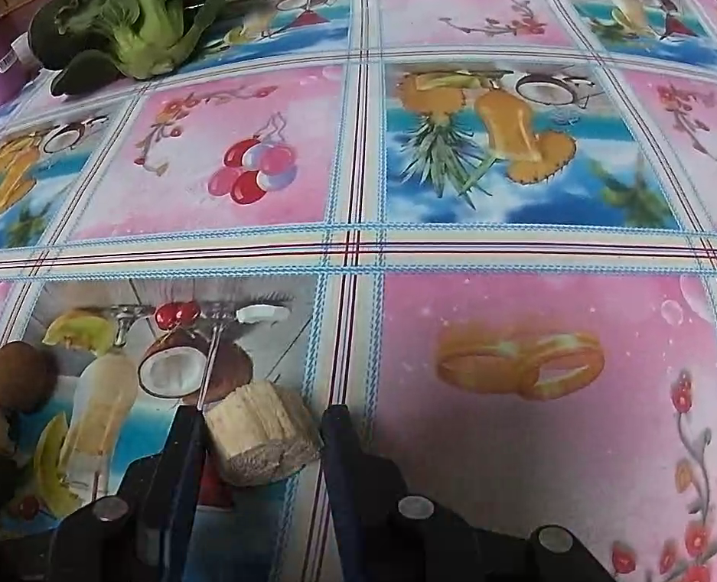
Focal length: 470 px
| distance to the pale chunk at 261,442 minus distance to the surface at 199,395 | -34 mm |
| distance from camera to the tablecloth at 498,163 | 185 mm |
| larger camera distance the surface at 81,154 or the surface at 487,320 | the surface at 81,154 |
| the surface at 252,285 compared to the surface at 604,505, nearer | the surface at 604,505 |
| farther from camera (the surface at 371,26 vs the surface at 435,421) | the surface at 371,26 |
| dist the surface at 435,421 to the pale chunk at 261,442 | 50 mm |
